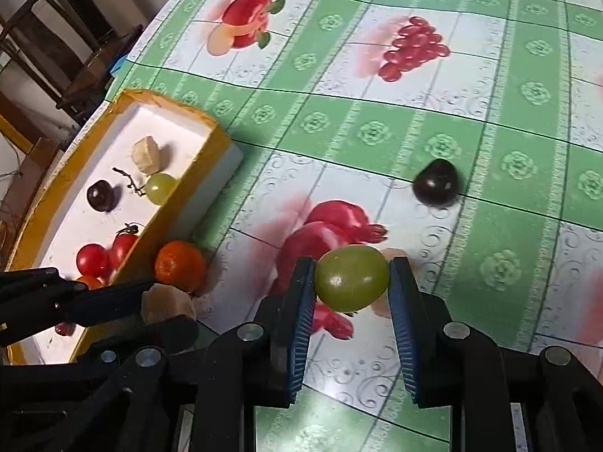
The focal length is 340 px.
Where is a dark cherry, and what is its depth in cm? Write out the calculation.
Pixel: (438, 183)
Edge pixels: (421, 202), (455, 169)
Span in the image = sqrt((455 - 421)**2 + (202 - 169)**2) = 47 px
Real span ~ 2.7 cm
Distance from the camera = focal length * real span / span in the image = 340 * 2.7 / 47 = 19.5 cm
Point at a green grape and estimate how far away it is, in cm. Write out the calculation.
Pixel: (351, 274)
Edge pixels: (351, 245), (351, 311)
Span in the image = 311 - 245 = 66 px
Real span ~ 2.3 cm
Distance from the camera = focal length * real span / span in the image = 340 * 2.3 / 66 = 11.8 cm
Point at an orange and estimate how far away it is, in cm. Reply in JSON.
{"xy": [180, 266], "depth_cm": 19.1}
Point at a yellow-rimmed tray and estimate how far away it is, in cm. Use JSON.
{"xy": [199, 153], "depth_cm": 21.3}
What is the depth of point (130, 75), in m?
0.350
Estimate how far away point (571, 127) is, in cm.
20.2
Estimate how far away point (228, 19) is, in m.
0.337
